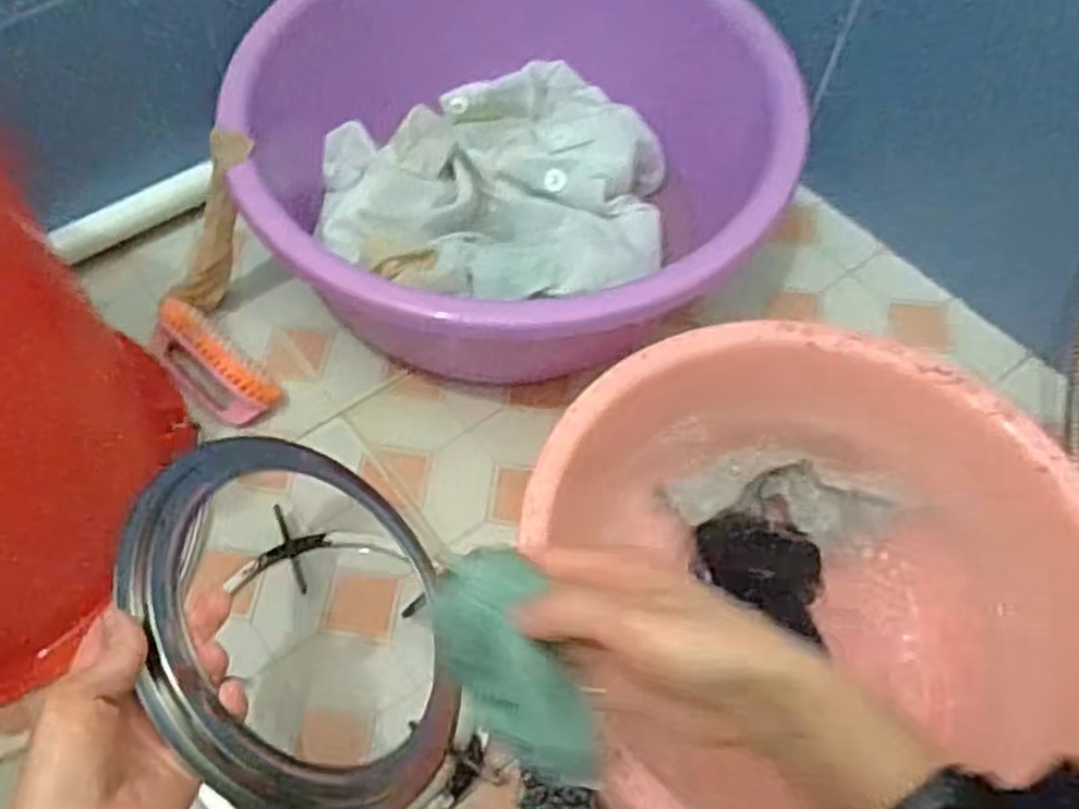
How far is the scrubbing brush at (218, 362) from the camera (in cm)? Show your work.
Opposite edges: (159, 305), (273, 412)
Actual span parallel to the image plane ≈ 13.2 cm
Apparent span = sqrt((273 - 159)^2 + (412 - 305)^2) = 156 px
Focal length ≈ 870 px
Depth = focal length * actual span / apparent span = 870 * 13.2 / 156 = 73.6 cm
